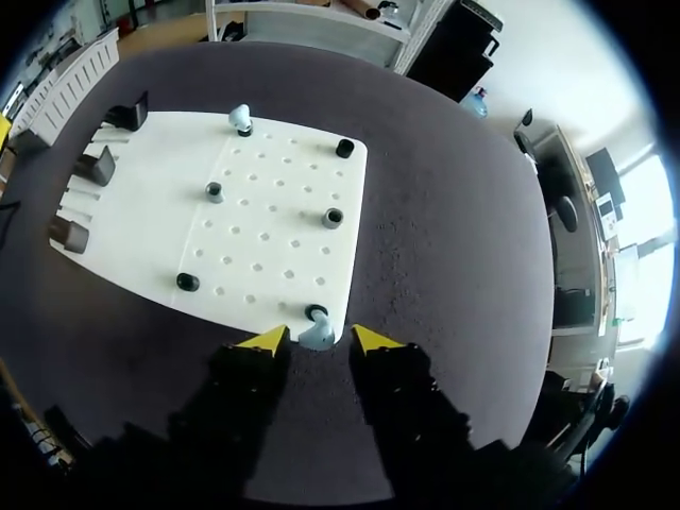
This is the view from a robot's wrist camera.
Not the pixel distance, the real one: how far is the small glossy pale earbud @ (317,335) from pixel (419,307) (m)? I get 0.095m.
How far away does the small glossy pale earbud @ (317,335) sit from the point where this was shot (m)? Depth: 0.102m.
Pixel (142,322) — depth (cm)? 11.2cm.
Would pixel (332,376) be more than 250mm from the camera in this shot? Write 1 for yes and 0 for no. 0
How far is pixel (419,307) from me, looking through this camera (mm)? Roughly 159mm.
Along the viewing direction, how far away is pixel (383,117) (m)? About 0.201m.
